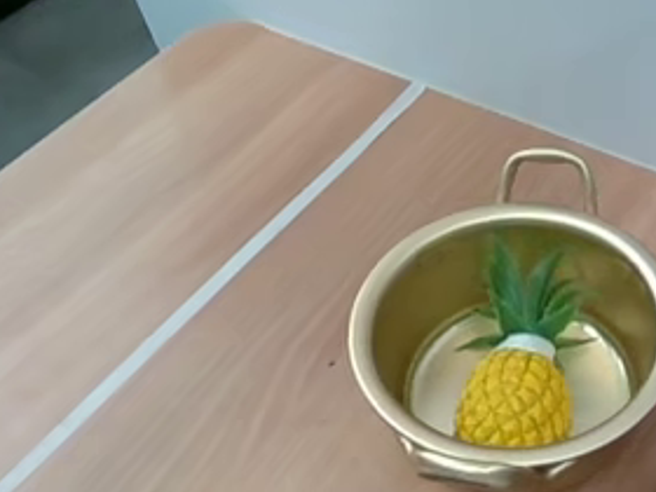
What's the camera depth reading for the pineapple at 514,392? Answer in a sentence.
From the viewpoint of this photo, the pineapple at 514,392 is 432 mm away.
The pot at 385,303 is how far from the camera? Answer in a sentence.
By my estimate, the pot at 385,303 is 483 mm from the camera.
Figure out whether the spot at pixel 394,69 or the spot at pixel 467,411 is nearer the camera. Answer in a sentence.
When the spot at pixel 467,411 and the spot at pixel 394,69 are compared by distance to the camera, the closer is the spot at pixel 467,411.
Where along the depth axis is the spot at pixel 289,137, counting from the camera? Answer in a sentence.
From where the picture was taken, the spot at pixel 289,137 is about 692 mm away.
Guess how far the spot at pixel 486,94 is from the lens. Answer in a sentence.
The camera's distance to the spot at pixel 486,94 comes out to 664 mm.
